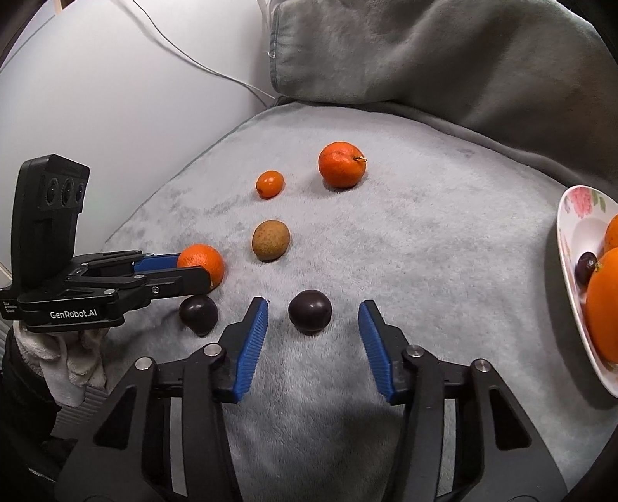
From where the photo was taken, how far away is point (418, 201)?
17.1 cm

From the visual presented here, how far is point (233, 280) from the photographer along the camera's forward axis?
0.558 feet

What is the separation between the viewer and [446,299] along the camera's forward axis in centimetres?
12.3

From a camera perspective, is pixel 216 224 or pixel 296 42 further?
pixel 296 42

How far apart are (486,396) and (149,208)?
0.378 m

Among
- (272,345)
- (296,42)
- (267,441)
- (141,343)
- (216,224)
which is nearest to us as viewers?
(267,441)

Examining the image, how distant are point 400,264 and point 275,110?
1.089 ft

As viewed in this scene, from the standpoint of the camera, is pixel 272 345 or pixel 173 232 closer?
pixel 272 345

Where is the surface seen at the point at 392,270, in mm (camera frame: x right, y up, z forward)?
(52, -13, 144)

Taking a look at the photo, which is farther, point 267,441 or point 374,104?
point 374,104

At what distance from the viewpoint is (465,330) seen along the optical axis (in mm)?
108

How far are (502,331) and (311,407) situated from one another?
0.116 m

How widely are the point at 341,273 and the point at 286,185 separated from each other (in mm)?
115

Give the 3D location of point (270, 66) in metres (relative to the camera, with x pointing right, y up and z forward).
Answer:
(-0.061, 0.288, 0.289)

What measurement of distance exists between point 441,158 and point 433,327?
16.3 cm

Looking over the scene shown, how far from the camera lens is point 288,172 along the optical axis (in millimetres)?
237

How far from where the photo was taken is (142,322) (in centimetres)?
16.7

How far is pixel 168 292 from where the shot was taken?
5.14 inches

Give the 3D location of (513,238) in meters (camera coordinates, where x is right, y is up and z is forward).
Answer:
(0.150, 0.008, 0.127)

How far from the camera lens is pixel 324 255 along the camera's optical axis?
166 millimetres

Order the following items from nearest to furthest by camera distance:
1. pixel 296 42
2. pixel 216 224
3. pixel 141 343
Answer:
1. pixel 141 343
2. pixel 216 224
3. pixel 296 42

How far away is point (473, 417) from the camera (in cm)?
4.6

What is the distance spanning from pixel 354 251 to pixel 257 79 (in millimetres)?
372
